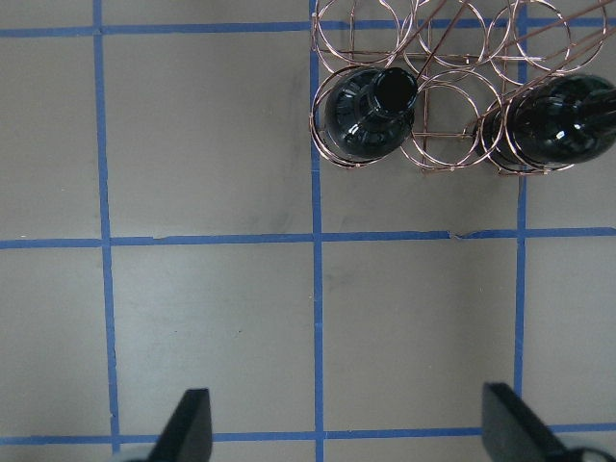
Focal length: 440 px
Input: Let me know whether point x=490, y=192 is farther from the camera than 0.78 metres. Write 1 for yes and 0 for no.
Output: 0
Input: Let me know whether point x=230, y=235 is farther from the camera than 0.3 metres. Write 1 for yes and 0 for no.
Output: 1
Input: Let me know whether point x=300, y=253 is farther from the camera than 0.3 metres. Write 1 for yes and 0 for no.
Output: 1
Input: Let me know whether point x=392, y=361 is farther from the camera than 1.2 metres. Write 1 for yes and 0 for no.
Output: 0
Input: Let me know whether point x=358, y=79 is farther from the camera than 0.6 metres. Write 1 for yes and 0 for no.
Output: 0
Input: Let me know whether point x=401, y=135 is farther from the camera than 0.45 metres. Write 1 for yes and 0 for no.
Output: 0
